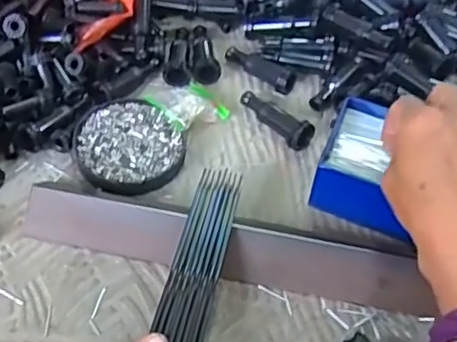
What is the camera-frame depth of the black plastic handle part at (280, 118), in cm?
48.6
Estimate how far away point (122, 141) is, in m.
0.461
